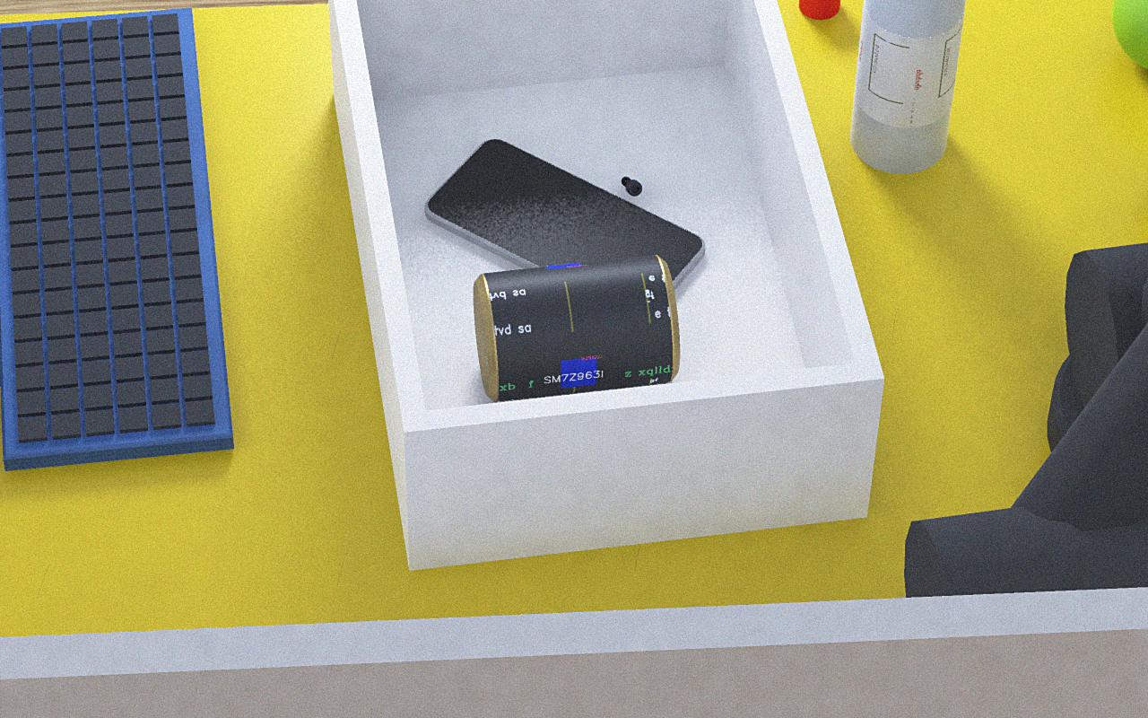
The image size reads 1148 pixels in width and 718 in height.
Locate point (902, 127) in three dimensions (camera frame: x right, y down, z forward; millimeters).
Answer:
(199, -140, 2097)

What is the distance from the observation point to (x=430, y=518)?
1.889 meters

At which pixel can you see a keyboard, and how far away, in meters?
(107,244), 2.056 meters

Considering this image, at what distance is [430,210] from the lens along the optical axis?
2086mm

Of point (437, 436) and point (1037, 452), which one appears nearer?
point (437, 436)

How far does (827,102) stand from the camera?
2.167 metres

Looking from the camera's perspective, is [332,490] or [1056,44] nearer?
[332,490]

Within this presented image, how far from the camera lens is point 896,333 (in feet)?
6.697

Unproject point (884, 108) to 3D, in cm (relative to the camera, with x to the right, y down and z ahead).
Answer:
(18.8, -15.1, 208.9)

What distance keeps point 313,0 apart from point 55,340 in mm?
1451

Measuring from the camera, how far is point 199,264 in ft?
6.715

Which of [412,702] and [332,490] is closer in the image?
[412,702]

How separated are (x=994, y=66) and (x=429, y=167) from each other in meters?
0.368

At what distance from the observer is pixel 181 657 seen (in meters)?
1.328

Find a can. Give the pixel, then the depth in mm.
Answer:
(576,328), 1950 mm

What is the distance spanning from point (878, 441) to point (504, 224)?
0.268 metres

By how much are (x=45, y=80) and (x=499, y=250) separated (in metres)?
0.314

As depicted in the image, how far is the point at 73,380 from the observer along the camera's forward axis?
1.986 metres

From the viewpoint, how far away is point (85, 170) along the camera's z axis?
2098mm
